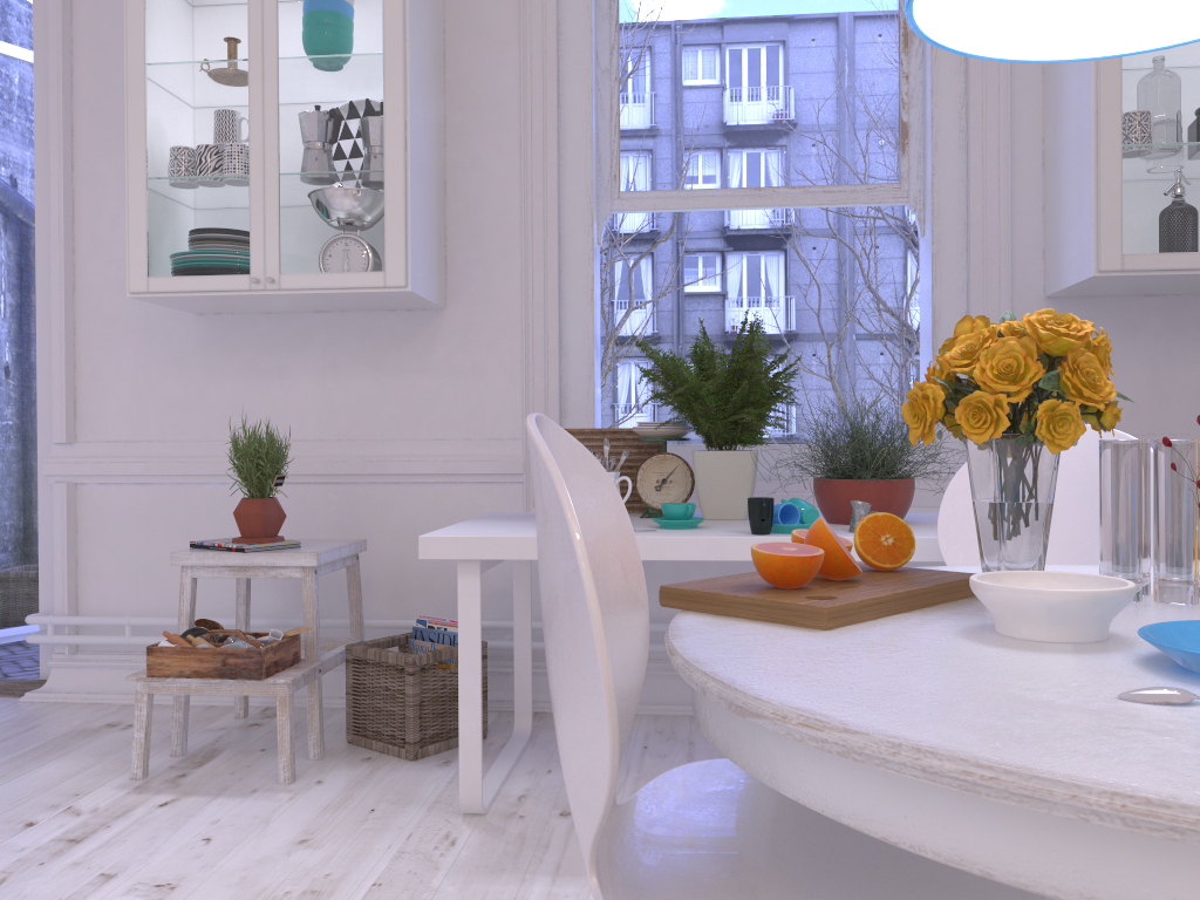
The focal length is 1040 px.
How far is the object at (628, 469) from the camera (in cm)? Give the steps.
Edge pixels: (575, 428), (640, 514)
True size ≈ 30.1 cm
Size in pixels = √((640 − 575)² + (514 − 428)²) = 108 px
Depth = focal length × true size ÷ size in pixels = 1040 × 30.1 ÷ 108 = 289.9 cm
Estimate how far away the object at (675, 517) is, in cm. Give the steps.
Edge pixels: (652, 518), (703, 518)
True size ≈ 11.6 cm
Size in pixels = 703 − 652 = 51 px
Depth = focal length × true size ÷ size in pixels = 1040 × 11.6 ÷ 51 = 236.5 cm
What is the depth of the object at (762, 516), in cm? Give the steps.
Edge pixels: (760, 497), (760, 535)
True size ≈ 8.1 cm
Size in pixels = 535 − 497 = 38 px
Depth = focal length × true size ÷ size in pixels = 1040 × 8.1 ÷ 38 = 221.7 cm
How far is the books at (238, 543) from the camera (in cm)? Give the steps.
Edge pixels: (189, 545), (301, 543)
True size ≈ 30.4 cm
Size in pixels = √((301 − 189)² + (545 − 543)²) = 112 px
Depth = focal length × true size ÷ size in pixels = 1040 × 30.4 ÷ 112 = 282.3 cm
